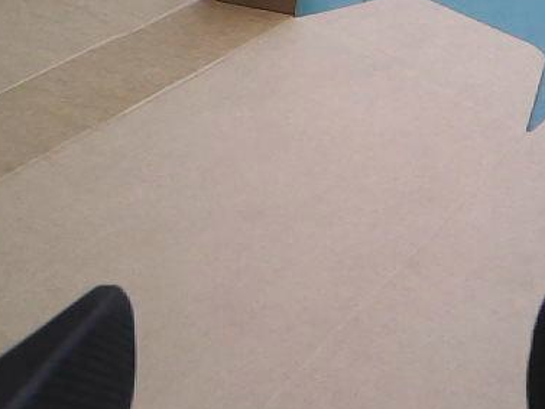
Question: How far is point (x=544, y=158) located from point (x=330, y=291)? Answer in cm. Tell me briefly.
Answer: Point (x=544, y=158) and point (x=330, y=291) sit about 16.0cm from each other.

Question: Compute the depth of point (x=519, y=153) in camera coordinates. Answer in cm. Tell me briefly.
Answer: Seen from the camera, point (x=519, y=153) lies at a depth of 40.6cm.

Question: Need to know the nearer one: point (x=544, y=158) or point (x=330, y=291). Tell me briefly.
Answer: Of point (x=544, y=158) and point (x=330, y=291), the lower depth value goes to point (x=330, y=291).

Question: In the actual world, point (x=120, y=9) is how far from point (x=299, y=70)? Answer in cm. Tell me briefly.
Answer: The direct distance between point (x=120, y=9) and point (x=299, y=70) works out to 15.6cm.

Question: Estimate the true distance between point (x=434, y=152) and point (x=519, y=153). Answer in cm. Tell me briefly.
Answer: The distance separating point (x=434, y=152) and point (x=519, y=153) is roughly 5.0cm.

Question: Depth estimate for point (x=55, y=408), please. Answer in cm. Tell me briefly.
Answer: Relative to the camera, point (x=55, y=408) sits at a depth of 9.5cm.

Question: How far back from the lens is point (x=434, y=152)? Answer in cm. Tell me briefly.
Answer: Point (x=434, y=152) lies at roughly 40.8cm from the camera.

